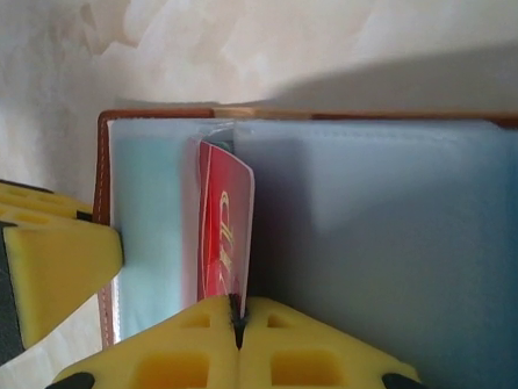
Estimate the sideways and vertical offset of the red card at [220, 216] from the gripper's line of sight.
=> 0.5 cm to the left, 1.1 cm up
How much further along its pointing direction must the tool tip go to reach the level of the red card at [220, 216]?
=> 2.2 cm
